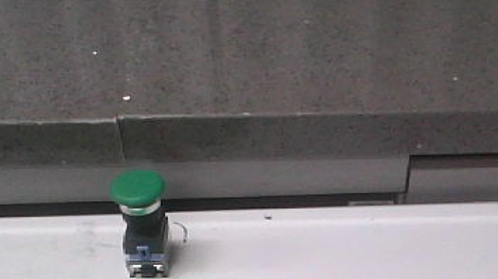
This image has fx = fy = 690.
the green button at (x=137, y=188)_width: 3.5 centimeters.
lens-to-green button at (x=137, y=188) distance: 48.3 centimeters.
